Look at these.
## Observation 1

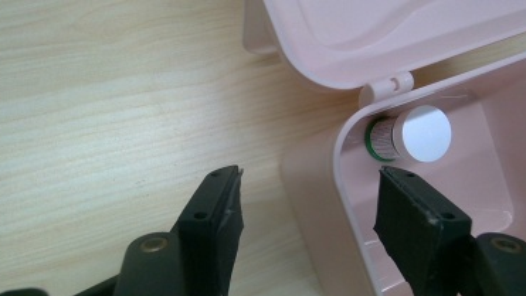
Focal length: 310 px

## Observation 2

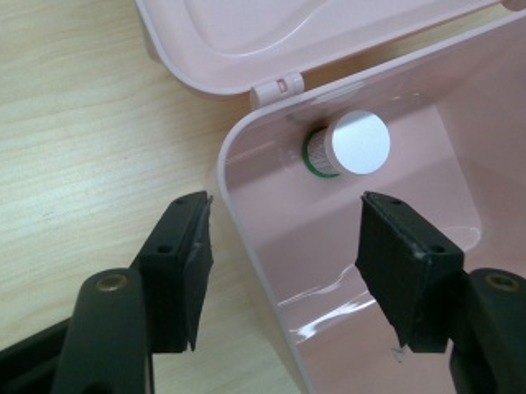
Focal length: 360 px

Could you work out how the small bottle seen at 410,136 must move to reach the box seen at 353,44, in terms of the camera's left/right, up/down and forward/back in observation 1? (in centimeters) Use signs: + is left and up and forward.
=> 5.2, 4.0, -5.6
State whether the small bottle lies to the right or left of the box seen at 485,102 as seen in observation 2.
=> left
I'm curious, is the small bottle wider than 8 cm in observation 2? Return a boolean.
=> False
